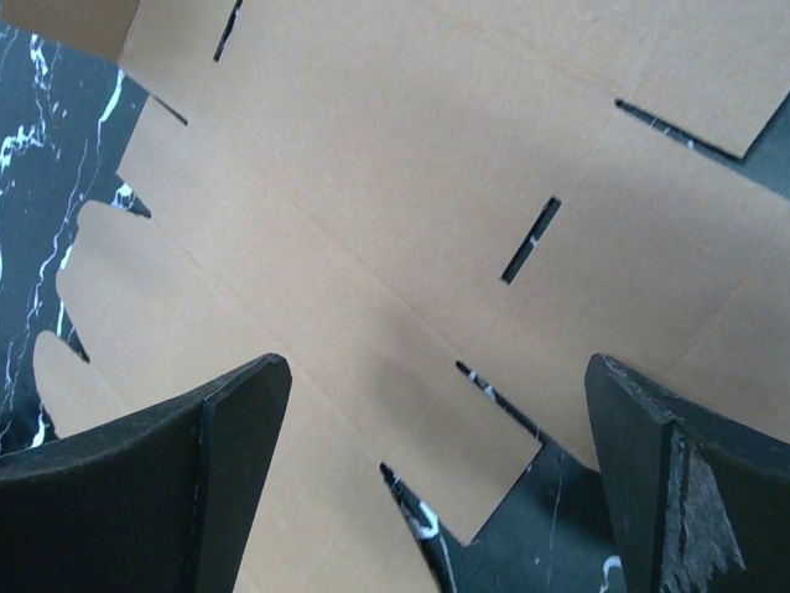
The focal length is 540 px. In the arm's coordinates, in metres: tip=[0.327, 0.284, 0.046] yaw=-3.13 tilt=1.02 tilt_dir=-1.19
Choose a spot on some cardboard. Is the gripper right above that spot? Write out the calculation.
Cardboard: pixel (396, 118)
Going straight down, the gripper lands at: (481, 360)
Gap right in the picture ~ -0.031 m
Gap up in the picture ~ 0.085 m
Picture right, in the arm's axes = (cos(yaw), sin(yaw)) = (cos(-3.13), sin(-3.13)) = (-1.000, -0.012)
Picture up, in the arm's axes = (-sin(yaw), cos(yaw)) = (0.012, -1.000)
Move = gap right * picture right + gap up * picture up = -0.031 * (-1.000, -0.012) + 0.085 * (0.012, -1.000) = (0.032, -0.085) m
Target = tip + move = (0.327, 0.284) + (0.032, -0.085) = (0.359, 0.199) m
Length of the move = sqrt(0.032**2 + (-0.085)**2) = 0.091 m
Lined up (within 0.02 m)? 0.091 >= 0.02, so no
